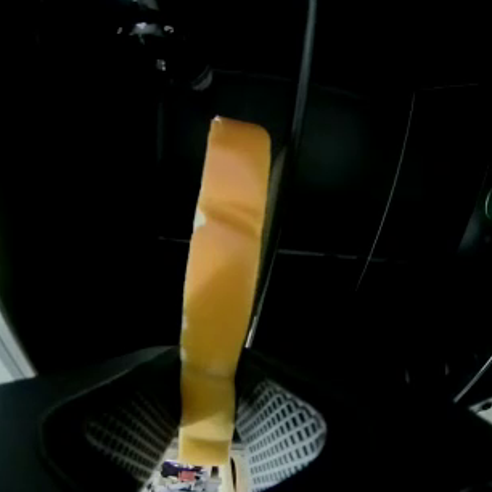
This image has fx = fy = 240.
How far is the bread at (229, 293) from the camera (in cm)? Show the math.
Real size ≈ 2.6 cm
Opposite edges: (185, 287), (255, 298)
Size in pixels = √((255 - 185)² + (298 - 287)²) = 71 px
Distance from the camera = focal length × real size / size in pixels = 240 × 2.6 / 71 = 8.8 cm
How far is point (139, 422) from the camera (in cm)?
6.6
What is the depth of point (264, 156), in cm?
9.0
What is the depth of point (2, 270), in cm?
10.7
